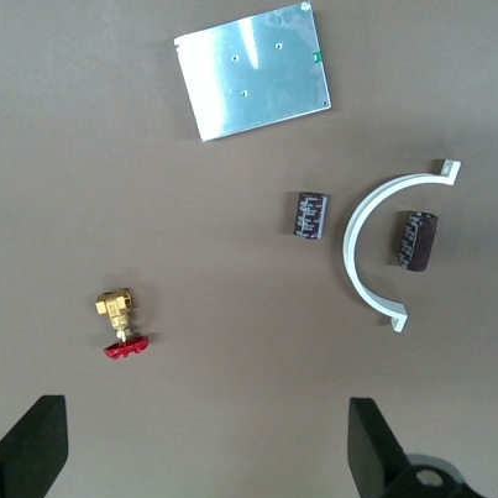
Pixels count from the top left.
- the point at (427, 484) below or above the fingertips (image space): below
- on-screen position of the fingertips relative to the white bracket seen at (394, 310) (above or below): below
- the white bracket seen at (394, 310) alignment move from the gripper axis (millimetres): right: 187, down: 47
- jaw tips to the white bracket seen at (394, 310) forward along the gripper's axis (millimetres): 372
